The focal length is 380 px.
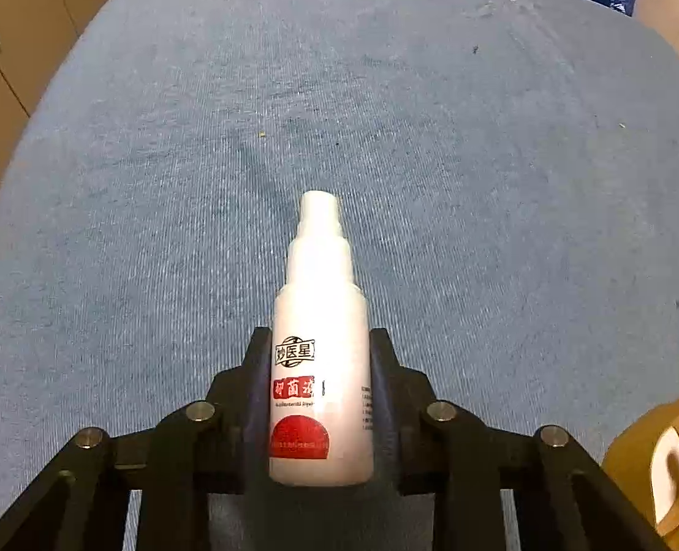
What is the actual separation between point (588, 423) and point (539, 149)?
13.8 centimetres

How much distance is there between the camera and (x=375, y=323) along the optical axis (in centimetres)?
13.3

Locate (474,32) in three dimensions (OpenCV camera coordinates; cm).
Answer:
(9.9, -17.0, 21.5)

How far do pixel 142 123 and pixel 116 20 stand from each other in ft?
0.495

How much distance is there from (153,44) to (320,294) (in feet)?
0.707

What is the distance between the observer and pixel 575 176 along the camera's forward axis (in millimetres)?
168

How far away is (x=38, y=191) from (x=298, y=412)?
0.172 meters

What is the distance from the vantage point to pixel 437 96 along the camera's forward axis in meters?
0.182

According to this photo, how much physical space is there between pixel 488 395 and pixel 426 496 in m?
0.042

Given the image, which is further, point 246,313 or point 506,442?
point 246,313

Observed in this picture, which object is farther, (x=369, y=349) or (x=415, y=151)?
(x=415, y=151)

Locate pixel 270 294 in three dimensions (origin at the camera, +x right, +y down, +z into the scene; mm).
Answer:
(-25, 7, 135)

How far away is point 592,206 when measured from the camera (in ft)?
0.529

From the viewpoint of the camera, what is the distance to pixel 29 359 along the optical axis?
4.48 inches

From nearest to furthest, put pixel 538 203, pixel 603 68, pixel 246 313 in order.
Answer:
pixel 246 313, pixel 538 203, pixel 603 68

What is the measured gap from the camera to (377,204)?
152 millimetres

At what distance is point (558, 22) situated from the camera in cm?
24.3

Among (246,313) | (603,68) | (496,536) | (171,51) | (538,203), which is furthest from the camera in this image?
(603,68)

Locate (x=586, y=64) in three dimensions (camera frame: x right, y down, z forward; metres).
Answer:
(0.203, -0.162, 0.218)

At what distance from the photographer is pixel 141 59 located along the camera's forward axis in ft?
0.608

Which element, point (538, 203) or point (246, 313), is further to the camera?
point (538, 203)

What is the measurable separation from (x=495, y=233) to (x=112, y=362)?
0.162 meters

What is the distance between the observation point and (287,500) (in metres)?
0.107
